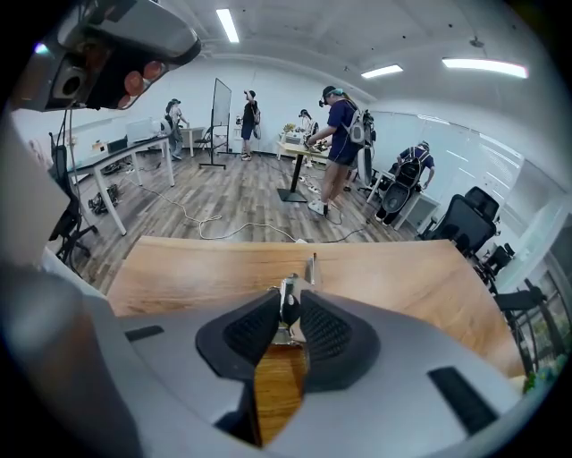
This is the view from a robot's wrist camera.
Is point (278, 198) out past 3 meters from the camera?
No.

depth from camera for point (399, 150)
I need it in m. Round it.
2.5 meters.

Between point (264, 219) and point (278, 198), what's the distance? I need it in m. Round it.
0.6 meters.

At what distance from the camera does point (181, 169) appear? I need it in m. Round it.
2.2 meters.

How far from the camera would you say point (345, 210) is? I need it in m. Round it.
2.1 meters.

How far into the scene is point (264, 219), counting from the camera? I need it in m. Round it.
1.5 meters.

Compared with point (356, 276), is point (394, 224) farther from the camera?
Yes.

How far apart are point (394, 224) and point (399, 150) in real space, point to point? I need it in m. Round it.
2.0 meters.

